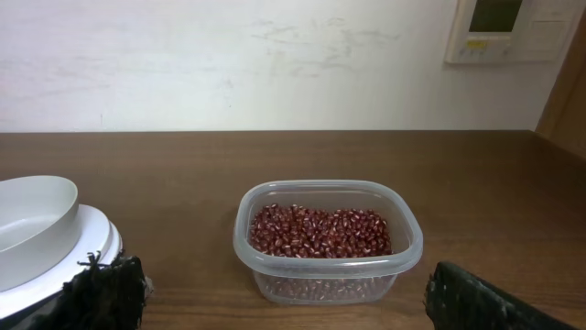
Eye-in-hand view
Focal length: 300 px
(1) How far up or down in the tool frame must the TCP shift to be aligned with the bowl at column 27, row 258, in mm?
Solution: down 92mm
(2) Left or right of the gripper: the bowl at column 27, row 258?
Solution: left
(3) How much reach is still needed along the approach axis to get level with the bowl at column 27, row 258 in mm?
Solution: 106mm
